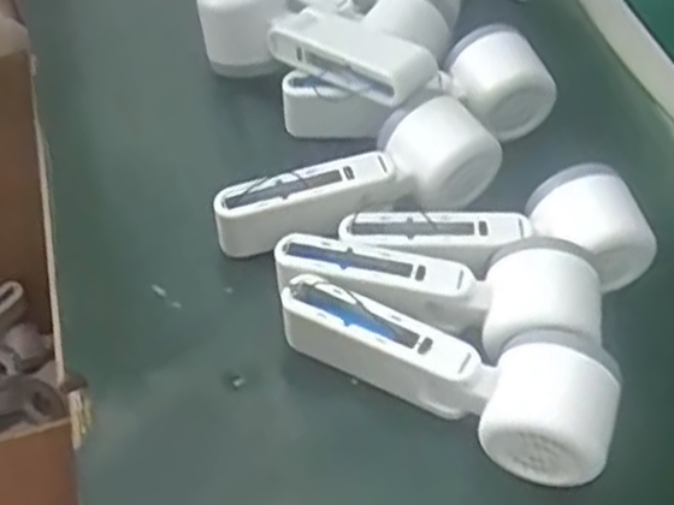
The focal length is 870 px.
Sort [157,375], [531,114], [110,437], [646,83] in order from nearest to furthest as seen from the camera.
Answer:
[110,437], [157,375], [531,114], [646,83]

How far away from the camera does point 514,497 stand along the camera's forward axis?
40.6cm

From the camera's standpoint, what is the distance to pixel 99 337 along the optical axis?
464 millimetres

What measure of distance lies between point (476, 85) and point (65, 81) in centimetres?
30.5

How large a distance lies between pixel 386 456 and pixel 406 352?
2.05 inches

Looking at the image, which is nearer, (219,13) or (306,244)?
(306,244)

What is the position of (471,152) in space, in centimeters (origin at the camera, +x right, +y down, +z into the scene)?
(7.6, -5.7, 49.6)

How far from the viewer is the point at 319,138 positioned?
56.0 centimetres

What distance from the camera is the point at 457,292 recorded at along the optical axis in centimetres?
43.5

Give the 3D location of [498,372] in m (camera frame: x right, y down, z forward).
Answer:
(0.077, 0.057, 0.413)

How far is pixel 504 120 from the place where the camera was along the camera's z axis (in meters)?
0.548

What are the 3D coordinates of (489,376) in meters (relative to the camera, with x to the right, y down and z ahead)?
(0.072, 0.059, 0.412)

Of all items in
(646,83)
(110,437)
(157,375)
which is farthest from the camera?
(646,83)

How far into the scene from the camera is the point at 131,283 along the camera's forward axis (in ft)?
1.559

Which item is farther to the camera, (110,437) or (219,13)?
(219,13)

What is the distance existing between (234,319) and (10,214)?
0.509 meters

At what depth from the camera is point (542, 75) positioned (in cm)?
54.2

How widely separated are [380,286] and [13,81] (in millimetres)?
434

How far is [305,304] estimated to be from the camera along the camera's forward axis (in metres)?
0.425

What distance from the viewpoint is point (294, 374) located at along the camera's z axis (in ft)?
1.462

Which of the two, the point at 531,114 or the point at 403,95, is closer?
the point at 403,95

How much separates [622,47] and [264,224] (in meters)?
0.330

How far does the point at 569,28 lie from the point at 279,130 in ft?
0.824
